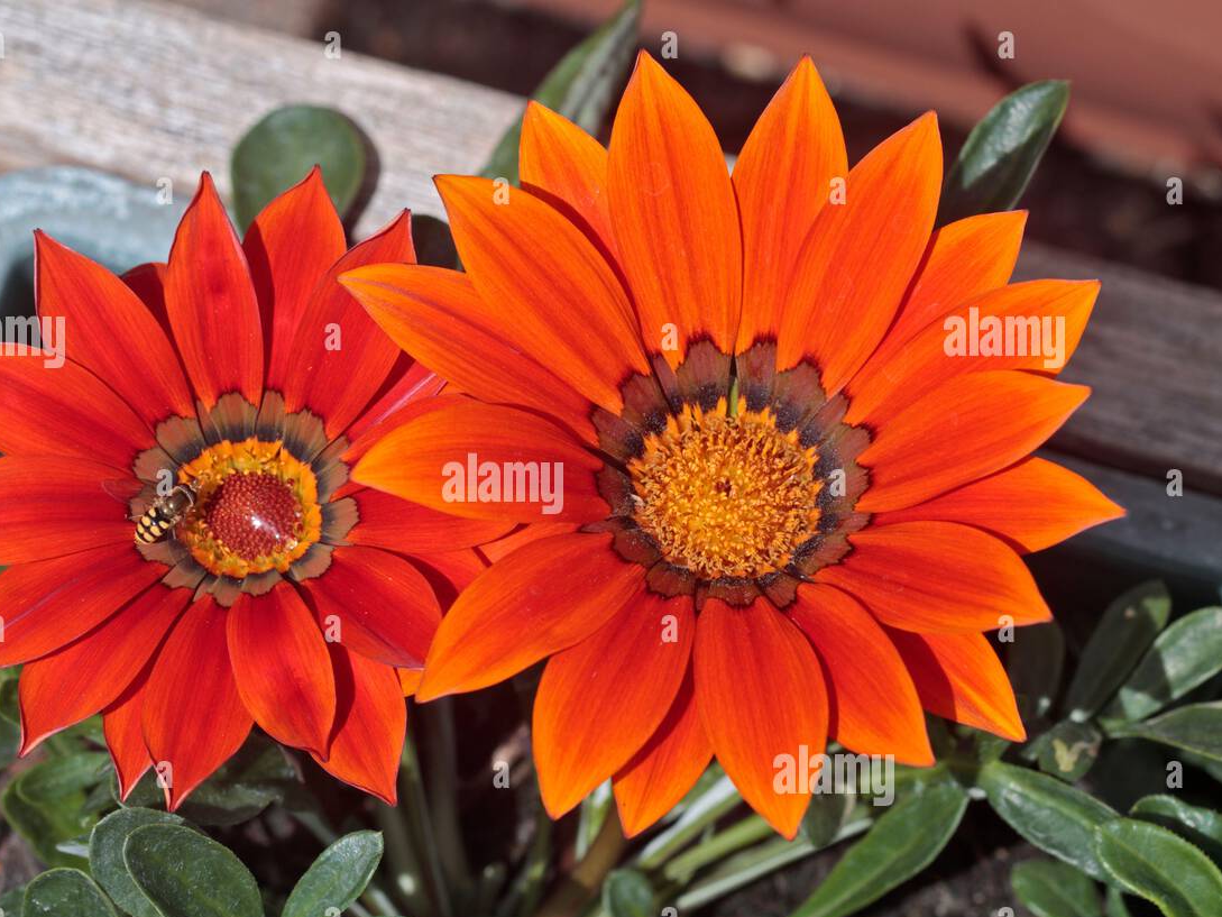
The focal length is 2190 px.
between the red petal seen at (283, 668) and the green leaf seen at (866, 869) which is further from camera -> green leaf
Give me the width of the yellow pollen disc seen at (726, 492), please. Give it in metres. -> 0.019
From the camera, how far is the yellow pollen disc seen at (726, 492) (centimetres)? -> 24.5
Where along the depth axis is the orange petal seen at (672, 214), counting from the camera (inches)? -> 8.8
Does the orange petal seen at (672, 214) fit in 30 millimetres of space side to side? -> yes
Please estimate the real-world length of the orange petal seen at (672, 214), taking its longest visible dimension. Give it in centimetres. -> 3.1
